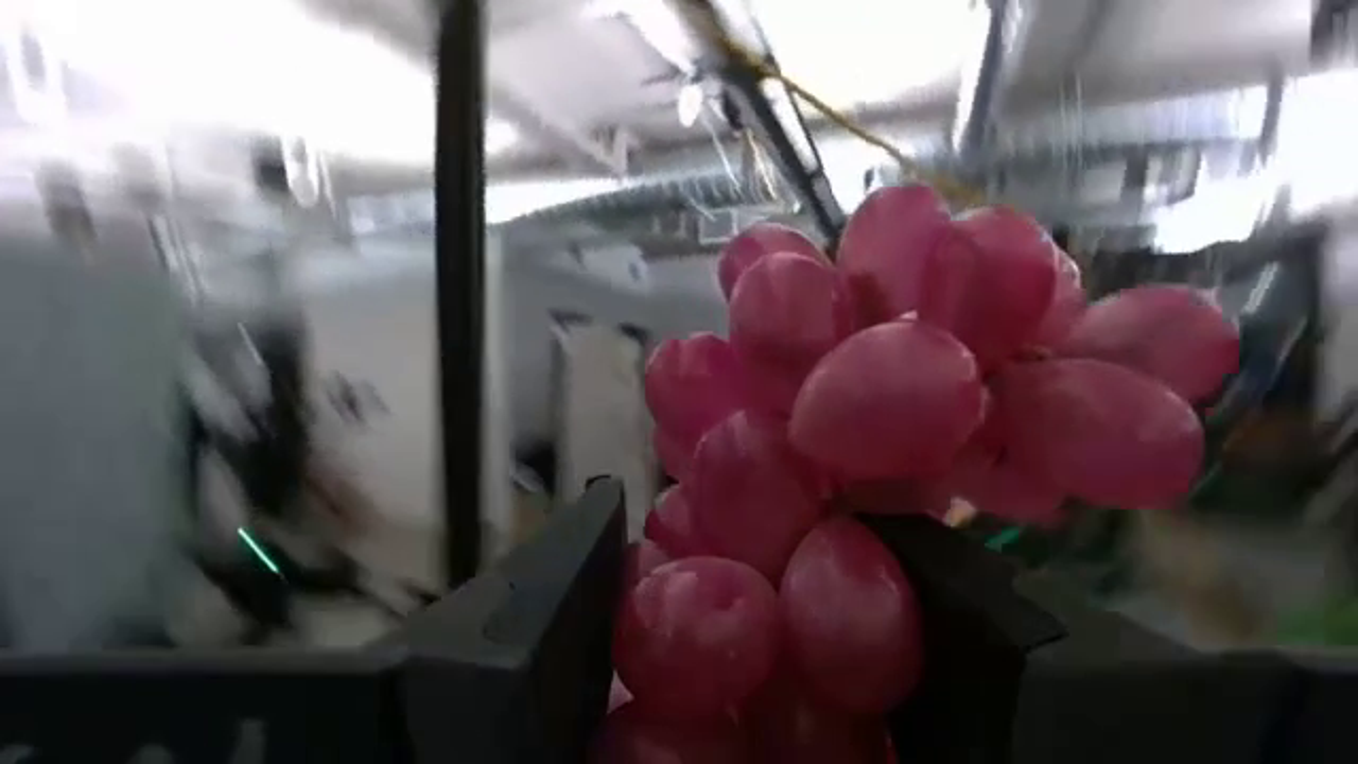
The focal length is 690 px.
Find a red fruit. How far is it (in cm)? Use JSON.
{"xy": [694, 633], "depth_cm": 7.3}
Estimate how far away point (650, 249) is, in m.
4.764
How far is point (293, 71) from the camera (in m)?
3.312
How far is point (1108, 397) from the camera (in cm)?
8.1
